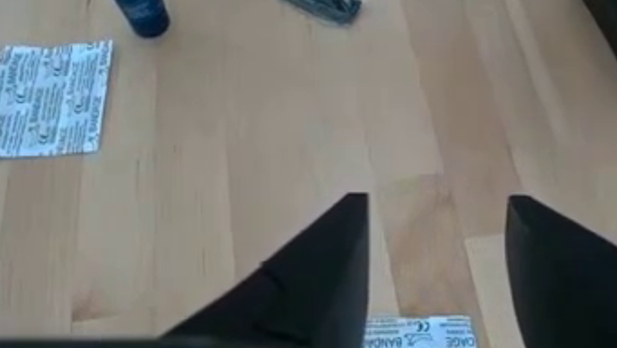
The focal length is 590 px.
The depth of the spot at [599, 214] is thirty-six centimetres.
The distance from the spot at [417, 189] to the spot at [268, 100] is twelve centimetres.
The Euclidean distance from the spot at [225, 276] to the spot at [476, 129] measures nineteen centimetres.
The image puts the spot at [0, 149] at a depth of forty-two centimetres.
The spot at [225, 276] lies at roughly thirty-seven centimetres from the camera.
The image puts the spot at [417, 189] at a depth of thirty-eight centimetres.
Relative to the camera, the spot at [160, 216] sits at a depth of thirty-nine centimetres.
